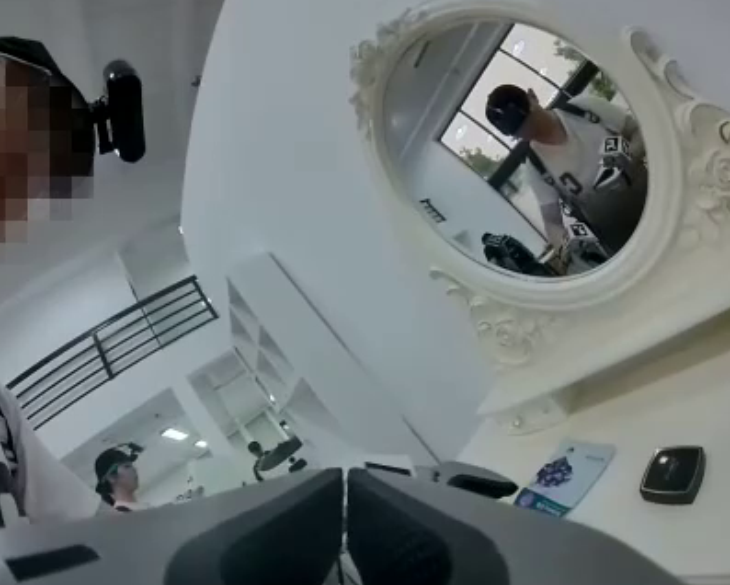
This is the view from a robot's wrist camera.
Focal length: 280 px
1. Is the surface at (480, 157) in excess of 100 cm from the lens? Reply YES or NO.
NO
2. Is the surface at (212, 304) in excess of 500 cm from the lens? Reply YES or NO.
NO
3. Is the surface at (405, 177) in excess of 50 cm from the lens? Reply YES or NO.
YES
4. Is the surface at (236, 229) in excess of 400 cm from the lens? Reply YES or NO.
NO
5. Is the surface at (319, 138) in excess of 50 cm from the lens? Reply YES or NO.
YES
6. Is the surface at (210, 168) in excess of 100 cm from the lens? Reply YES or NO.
YES
